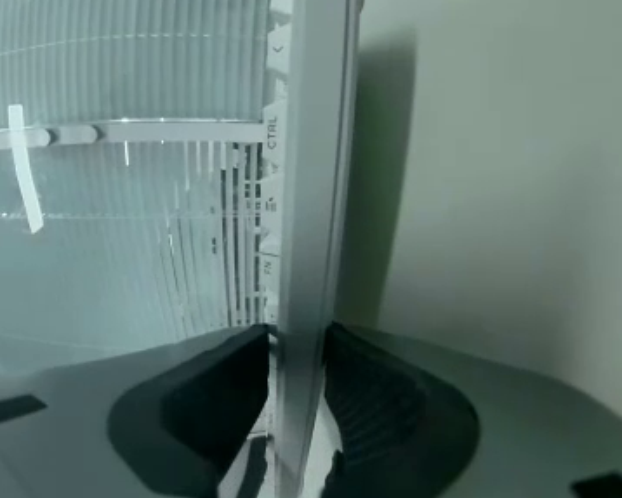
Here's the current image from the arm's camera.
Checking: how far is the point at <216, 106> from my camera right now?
Approximately 37 cm
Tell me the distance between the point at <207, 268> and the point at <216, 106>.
Approximately 31 cm
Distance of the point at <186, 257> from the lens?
Approximately 49 cm
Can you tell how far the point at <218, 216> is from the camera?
Approximately 46 cm
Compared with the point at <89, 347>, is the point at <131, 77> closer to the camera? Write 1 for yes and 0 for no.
1
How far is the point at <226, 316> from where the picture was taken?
Approximately 58 cm
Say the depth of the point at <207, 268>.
Approximately 51 cm
